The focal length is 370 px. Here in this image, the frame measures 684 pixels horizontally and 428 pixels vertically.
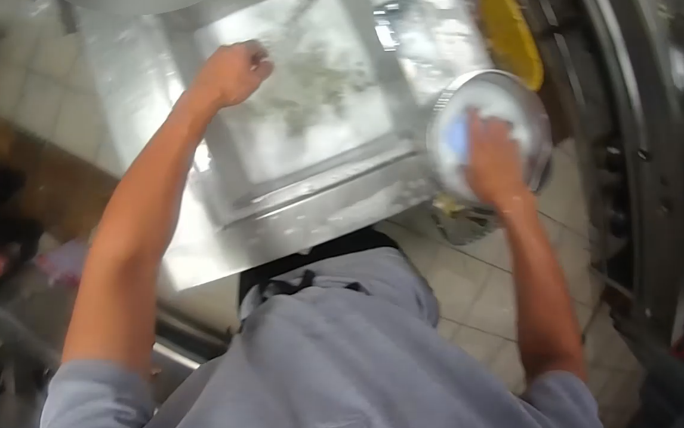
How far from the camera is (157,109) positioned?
56.1 cm

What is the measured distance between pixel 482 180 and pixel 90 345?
0.478 m

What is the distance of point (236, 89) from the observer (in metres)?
0.440

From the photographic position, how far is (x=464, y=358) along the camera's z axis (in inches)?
13.12

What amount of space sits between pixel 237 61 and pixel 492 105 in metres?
0.377

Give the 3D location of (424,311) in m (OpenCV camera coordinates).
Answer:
(0.130, 0.150, 0.543)

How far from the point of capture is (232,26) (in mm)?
744

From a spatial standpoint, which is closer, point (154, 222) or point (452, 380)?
point (452, 380)

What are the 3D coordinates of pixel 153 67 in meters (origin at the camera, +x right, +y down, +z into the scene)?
(-0.315, -0.248, 0.528)

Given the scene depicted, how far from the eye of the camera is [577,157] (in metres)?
1.442

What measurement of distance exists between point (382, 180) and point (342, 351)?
13.06 inches

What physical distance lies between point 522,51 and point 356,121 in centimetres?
51.9

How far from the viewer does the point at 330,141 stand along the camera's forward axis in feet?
2.721

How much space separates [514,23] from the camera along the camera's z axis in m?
0.819

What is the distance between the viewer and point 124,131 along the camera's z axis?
0.552m

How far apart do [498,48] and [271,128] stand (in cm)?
69.1

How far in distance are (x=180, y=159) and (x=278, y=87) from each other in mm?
490

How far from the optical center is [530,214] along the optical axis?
0.415 meters

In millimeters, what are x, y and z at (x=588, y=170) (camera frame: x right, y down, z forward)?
(1122, -153, 1372)
